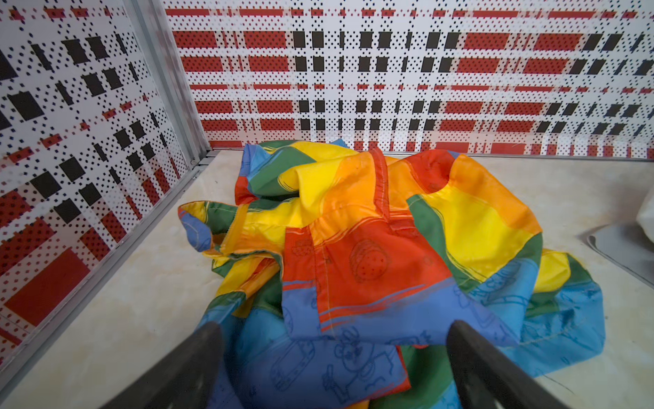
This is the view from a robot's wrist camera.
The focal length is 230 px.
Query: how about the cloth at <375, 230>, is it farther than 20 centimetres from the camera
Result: no
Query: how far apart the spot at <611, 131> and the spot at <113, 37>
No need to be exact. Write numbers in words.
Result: eighty-seven centimetres
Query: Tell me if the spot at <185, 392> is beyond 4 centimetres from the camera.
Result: yes
